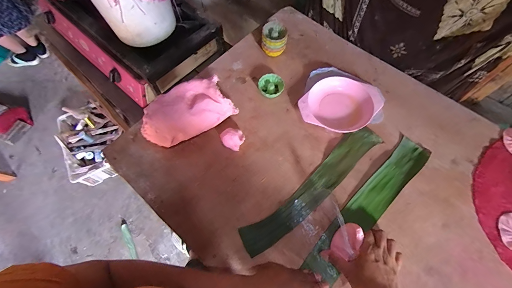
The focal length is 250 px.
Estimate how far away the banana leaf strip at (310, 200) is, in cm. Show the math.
Edge pixels: (244, 247), (375, 132)
Actual size ≈ 36.1 cm
Size in pixels = √((375 - 244)² + (247 - 132)²) = 174 px
Depth = focal length × actual size / size in pixels = 250 × 36.1 / 174 = 51.9 cm
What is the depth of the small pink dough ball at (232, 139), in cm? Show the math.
Edge pixels: (222, 132), (242, 143)
Actual size ≈ 5.1 cm
Size in pixels = √((242 - 222)² + (143 - 132)²) = 23 px
Depth = focal length × actual size / size in pixels = 250 × 5.1 / 23 = 55.4 cm
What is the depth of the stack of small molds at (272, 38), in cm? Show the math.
Edge pixels: (274, 19), (274, 57)
Actual size ≈ 9.8 cm
Size in pixels = 57 - 19 = 38 px
Depth = focal length × actual size / size in pixels = 250 × 9.8 / 38 = 64.5 cm
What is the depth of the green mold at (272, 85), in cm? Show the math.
Edge pixels: (257, 85), (284, 85)
Actual size ≈ 6.7 cm
Size in pixels = 284 - 257 = 27 px
Depth = focal length × actual size / size in pixels = 250 × 6.7 / 27 = 62.0 cm
